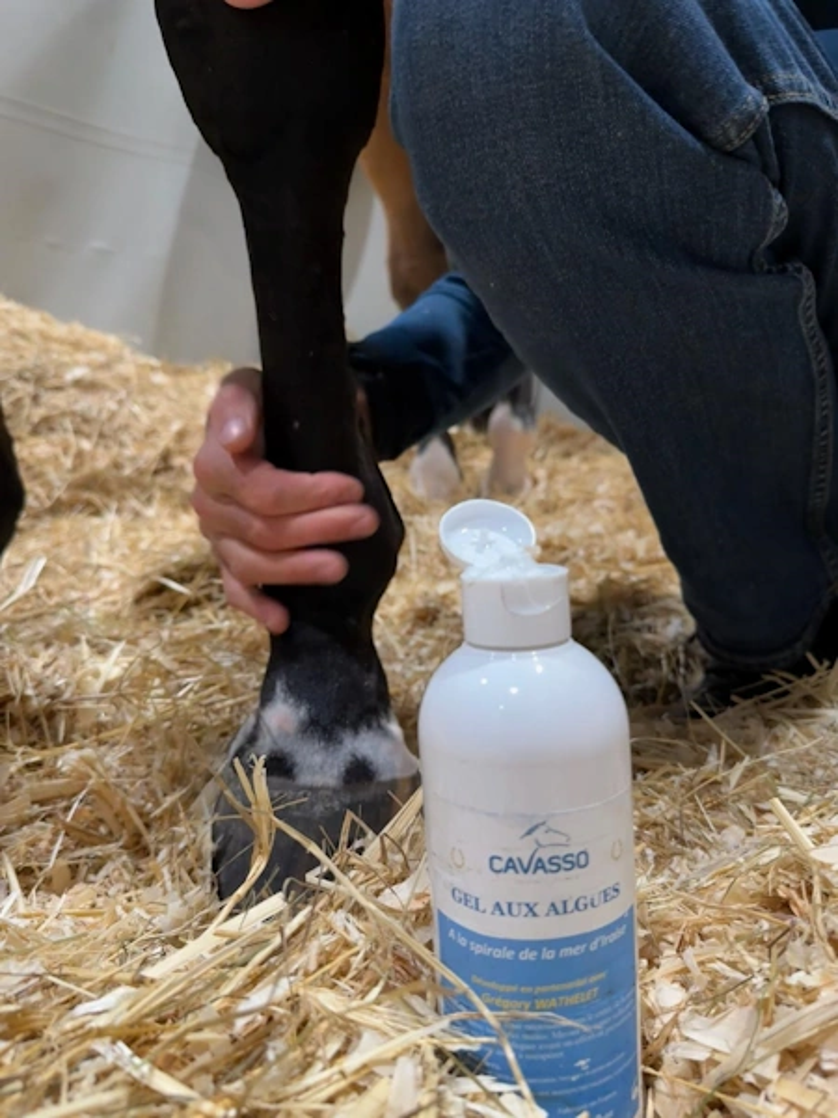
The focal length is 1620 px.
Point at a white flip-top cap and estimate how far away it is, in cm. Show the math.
Position in the image: (505, 578)
Opposite edges: (464, 502), (542, 647)
Apparent span = √((542 − 464)² + (647 − 502)²) = 165 px
Actual span ≈ 5.5 cm
Depth = focal length × actual span ÷ apparent span = 1620 × 5.5 ÷ 165 = 54.0 cm
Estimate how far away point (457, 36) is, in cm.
69.4
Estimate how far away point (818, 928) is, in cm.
59.5
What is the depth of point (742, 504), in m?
0.79
